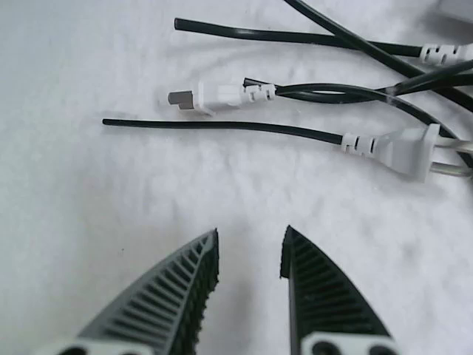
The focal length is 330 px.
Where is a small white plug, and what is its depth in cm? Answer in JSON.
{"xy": [404, 151], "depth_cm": 14.2}
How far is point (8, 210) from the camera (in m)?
0.188
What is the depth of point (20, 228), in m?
0.183
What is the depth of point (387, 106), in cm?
16.0
